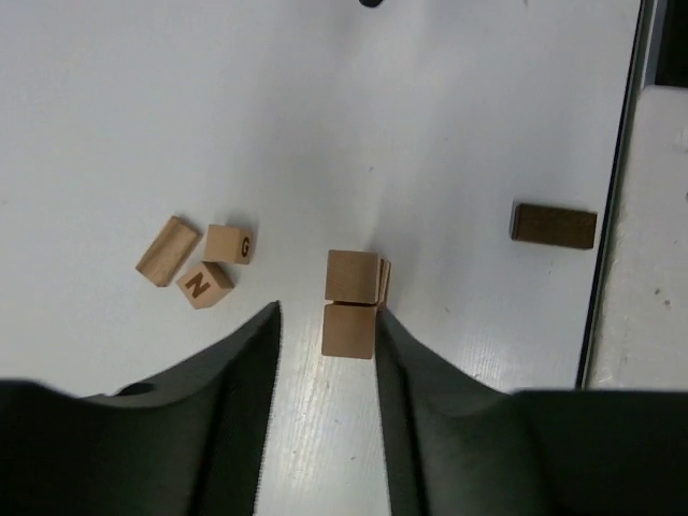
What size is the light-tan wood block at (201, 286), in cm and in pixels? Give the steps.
True size: about 3.7 cm
Opposite edges: (188, 298), (222, 270)
Size in the image = sqrt((222 - 188)^2 + (298 - 270)^2) = 44 px
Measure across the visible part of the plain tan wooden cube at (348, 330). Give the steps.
True size: about 3.0 cm
Opposite edges: (347, 357), (350, 306)
Size in the image = sqrt((350 - 347)^2 + (357 - 306)^2) = 51 px
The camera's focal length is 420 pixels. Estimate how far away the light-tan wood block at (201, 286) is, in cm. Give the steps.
Depth = focal length * true size / size in the image = 420 * 3.7 / 44 = 35.3 cm
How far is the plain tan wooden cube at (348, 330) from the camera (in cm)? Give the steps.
Depth = focal length * true size / size in the image = 420 * 3.0 / 51 = 24.7 cm
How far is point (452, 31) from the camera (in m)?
0.365
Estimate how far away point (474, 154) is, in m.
0.356
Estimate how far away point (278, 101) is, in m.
0.383
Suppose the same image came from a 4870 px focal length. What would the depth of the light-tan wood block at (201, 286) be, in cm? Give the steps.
Depth = focal length * true size / size in the image = 4870 * 3.7 / 44 = 409.5 cm
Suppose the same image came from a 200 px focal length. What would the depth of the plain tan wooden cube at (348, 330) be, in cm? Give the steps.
Depth = focal length * true size / size in the image = 200 * 3.0 / 51 = 11.8 cm
